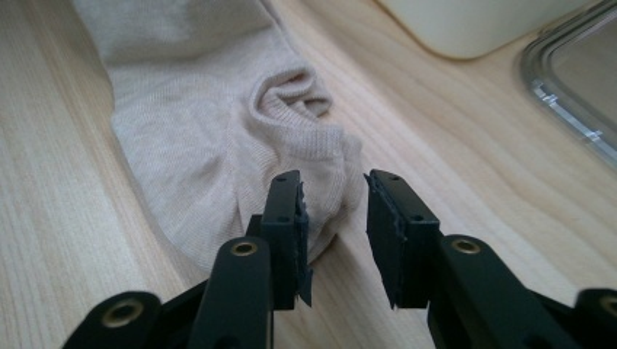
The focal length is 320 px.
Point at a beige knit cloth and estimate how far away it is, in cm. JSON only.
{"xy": [221, 98], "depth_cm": 13.8}
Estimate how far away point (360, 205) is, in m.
0.119
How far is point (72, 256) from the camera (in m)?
0.115
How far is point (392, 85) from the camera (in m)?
0.161
